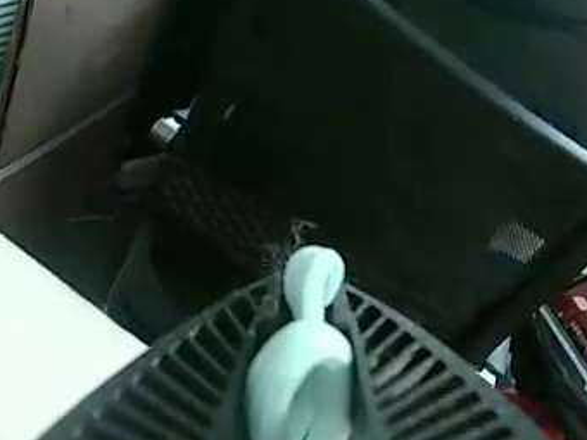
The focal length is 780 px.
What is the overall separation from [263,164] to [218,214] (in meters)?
0.07

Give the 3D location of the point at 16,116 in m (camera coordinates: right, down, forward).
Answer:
(-0.439, -0.166, 1.266)

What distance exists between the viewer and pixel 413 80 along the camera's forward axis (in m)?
0.66

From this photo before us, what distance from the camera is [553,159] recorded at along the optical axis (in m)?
0.64

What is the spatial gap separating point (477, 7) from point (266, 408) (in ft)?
2.39

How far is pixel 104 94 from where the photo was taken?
1503mm

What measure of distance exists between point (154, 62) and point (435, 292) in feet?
3.44

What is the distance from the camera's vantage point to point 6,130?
1.26 metres

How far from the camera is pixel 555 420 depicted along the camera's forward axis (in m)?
1.35

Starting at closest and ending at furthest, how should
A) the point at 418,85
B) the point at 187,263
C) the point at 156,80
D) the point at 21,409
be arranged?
the point at 21,409 → the point at 418,85 → the point at 187,263 → the point at 156,80

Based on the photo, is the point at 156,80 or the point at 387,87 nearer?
the point at 387,87

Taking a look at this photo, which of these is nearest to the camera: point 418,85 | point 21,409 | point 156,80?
point 21,409

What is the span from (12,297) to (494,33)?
51.5 centimetres

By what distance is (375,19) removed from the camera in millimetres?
653

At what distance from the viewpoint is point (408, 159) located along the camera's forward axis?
0.70 meters

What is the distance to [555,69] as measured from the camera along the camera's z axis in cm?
76.9

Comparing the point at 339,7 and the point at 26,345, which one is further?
the point at 339,7

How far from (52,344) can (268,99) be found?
12.77 inches

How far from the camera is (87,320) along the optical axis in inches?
22.14

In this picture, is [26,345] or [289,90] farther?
[289,90]

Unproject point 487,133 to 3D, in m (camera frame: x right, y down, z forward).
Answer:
(0.165, -0.073, 0.651)

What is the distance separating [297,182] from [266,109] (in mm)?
82

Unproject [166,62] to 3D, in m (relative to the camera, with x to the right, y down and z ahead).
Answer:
(-0.275, -0.342, 1.695)
